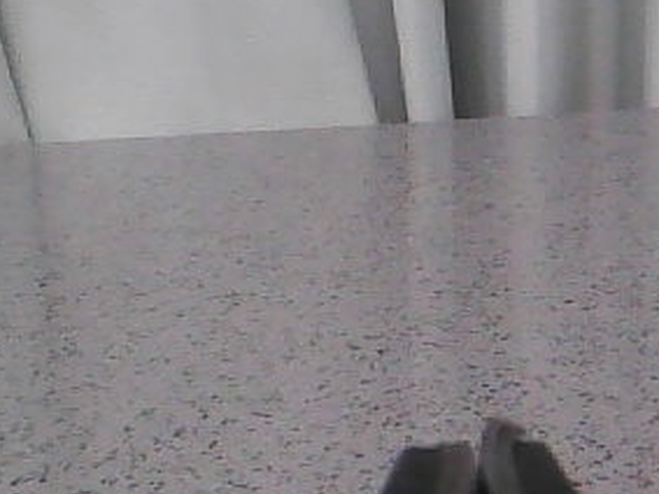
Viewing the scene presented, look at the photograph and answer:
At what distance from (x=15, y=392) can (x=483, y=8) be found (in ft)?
1.185

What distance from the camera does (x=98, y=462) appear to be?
1.079 feet

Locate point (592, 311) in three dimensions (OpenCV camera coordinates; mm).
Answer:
(91, 22, 390)

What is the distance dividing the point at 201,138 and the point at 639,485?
41.6 cm

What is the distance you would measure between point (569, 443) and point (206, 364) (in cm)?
12.8

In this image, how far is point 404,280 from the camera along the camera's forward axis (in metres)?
0.433

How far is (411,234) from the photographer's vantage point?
481mm

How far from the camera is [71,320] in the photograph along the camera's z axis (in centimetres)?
42.7

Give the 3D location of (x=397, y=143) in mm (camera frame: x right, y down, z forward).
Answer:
(36, -56, 617)

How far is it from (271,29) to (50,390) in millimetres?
312

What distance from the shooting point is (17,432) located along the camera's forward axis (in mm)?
351

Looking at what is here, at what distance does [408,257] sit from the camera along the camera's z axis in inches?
17.94

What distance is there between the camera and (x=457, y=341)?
38.0cm

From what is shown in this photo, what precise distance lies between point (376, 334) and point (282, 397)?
0.050 m

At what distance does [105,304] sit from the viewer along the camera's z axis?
1.438 ft

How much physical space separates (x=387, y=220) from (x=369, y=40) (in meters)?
0.178

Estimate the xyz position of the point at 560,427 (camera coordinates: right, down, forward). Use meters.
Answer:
(0.065, 0.051, 0.320)

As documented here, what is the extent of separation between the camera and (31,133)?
672 millimetres
